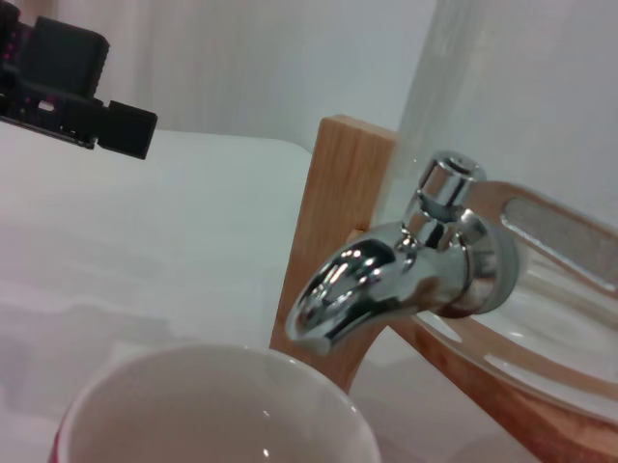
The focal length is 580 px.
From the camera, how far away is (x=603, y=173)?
16.2 centimetres

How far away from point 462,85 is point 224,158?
1.446 feet

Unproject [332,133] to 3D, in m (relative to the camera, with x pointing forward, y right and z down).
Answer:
(0.244, 0.007, -0.042)

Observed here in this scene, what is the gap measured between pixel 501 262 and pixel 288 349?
0.496ft

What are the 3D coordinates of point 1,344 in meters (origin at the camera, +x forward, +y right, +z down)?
(0.285, -0.152, 0.054)

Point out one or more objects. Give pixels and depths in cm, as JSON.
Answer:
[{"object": "chrome faucet", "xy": [396, 276], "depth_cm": 15.0}]

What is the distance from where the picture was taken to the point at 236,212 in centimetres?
48.8

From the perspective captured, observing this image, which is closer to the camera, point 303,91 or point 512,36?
point 512,36

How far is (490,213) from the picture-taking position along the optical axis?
5.32 inches

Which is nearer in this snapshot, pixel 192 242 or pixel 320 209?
pixel 320 209

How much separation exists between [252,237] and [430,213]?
0.316m

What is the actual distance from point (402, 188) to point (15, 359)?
0.201 metres

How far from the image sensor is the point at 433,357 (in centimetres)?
19.5

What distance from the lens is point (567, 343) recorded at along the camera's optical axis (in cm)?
19.2

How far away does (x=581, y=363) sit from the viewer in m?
0.185

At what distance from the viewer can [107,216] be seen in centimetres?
42.7

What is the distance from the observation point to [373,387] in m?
0.326

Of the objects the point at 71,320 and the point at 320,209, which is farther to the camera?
the point at 71,320
